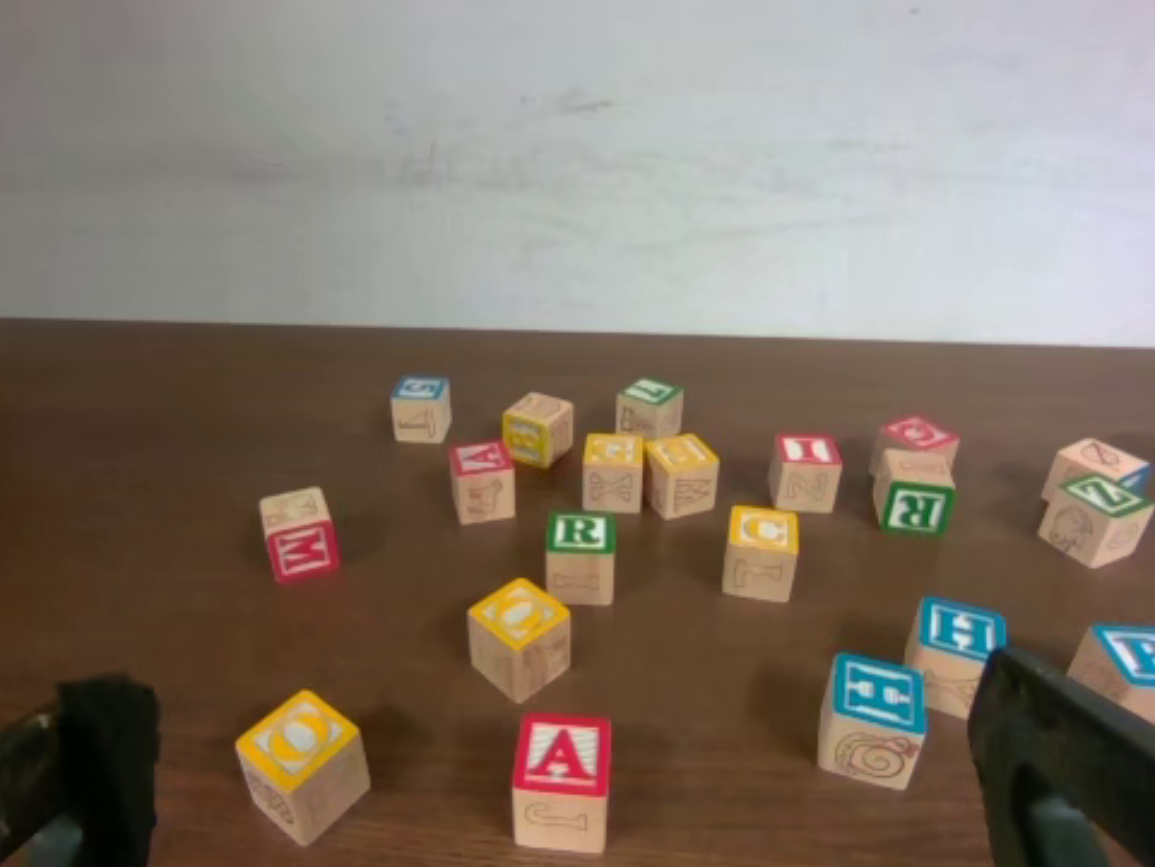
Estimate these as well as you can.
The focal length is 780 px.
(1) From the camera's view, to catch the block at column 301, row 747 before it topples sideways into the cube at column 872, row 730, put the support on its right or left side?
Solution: right
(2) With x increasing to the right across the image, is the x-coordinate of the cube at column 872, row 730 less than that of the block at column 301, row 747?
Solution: no
